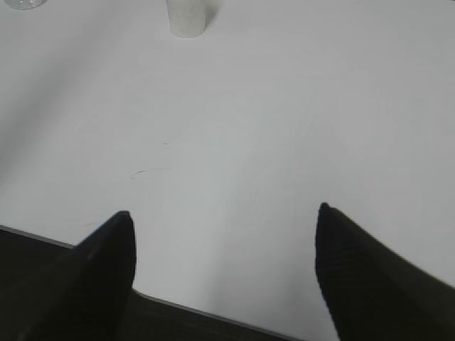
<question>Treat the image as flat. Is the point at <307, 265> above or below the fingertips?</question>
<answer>In the image, the point at <307, 265> is below the fingertips.</answer>
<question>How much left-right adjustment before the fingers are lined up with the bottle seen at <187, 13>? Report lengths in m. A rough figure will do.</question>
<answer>It's 0.05 metres to the left.</answer>
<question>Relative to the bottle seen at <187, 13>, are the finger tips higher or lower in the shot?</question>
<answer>The finger tips are lower in the shot.</answer>
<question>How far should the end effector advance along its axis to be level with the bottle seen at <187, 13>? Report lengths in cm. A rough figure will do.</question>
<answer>43 centimetres ahead.</answer>
